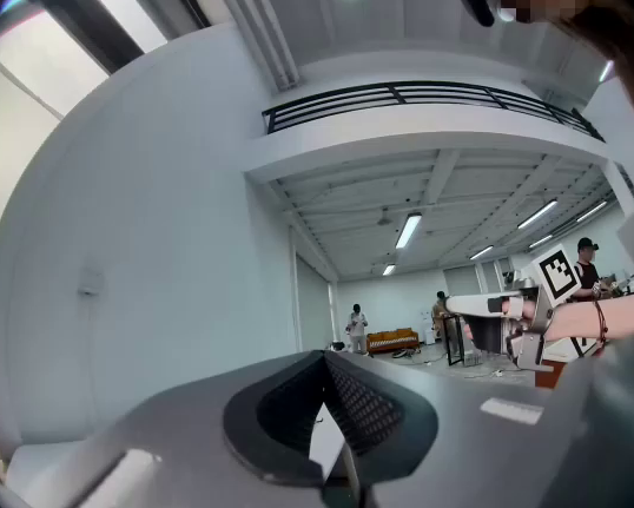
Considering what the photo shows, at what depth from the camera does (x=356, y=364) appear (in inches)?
3.33

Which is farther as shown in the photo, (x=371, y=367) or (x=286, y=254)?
(x=286, y=254)

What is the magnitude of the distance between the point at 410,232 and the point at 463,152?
141.4 centimetres

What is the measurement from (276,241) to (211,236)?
1.00 m

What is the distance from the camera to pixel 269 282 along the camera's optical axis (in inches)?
66.37

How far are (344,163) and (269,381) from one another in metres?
2.15

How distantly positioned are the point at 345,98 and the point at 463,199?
2302 mm

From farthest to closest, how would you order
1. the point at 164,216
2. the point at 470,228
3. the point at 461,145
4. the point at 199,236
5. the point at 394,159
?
the point at 470,228 → the point at 394,159 → the point at 461,145 → the point at 199,236 → the point at 164,216

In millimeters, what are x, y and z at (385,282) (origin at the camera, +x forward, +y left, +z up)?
(5241, -2149, -876)

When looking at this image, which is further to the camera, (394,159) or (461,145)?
(394,159)

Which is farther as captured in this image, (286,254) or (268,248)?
(286,254)

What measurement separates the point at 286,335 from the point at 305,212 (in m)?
1.76

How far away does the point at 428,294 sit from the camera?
4815mm

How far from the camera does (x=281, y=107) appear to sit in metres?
2.11

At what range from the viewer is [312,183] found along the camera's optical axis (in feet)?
7.00

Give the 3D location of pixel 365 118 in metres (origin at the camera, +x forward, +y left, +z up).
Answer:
(1.368, -0.440, 1.246)

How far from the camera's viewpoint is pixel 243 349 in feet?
3.59

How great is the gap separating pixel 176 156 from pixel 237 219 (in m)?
0.65

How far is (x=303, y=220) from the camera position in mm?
2852

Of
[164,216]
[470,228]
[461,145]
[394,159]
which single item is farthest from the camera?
[470,228]

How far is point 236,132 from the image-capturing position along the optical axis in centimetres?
145.5

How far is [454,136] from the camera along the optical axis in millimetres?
1172

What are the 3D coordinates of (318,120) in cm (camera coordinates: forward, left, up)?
(150.4, -1.3, 130.4)
